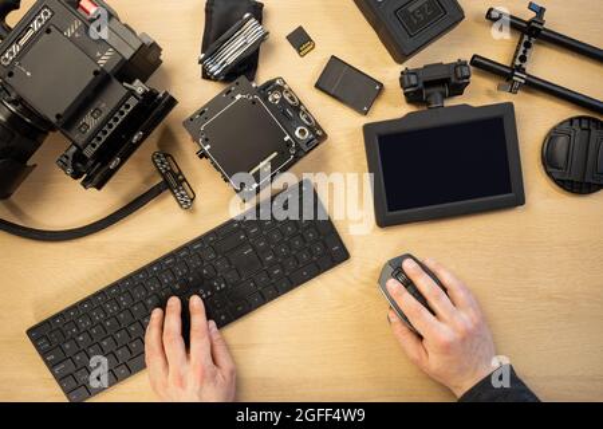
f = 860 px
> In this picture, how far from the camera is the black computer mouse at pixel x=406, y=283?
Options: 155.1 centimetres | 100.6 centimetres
100.6 centimetres
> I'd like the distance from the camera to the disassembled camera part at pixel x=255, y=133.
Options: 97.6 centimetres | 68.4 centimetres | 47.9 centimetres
97.6 centimetres
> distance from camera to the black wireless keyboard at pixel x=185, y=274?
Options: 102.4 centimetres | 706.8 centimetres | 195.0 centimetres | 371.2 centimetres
102.4 centimetres
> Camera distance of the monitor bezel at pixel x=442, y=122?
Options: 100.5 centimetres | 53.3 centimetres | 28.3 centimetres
100.5 centimetres
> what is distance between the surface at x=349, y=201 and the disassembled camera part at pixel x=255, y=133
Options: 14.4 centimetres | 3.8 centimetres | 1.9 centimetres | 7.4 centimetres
14.4 centimetres
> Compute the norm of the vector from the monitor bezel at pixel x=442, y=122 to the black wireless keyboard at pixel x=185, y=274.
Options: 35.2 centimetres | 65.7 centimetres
35.2 centimetres
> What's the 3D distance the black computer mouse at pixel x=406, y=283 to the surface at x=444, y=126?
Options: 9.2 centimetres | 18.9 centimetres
18.9 centimetres
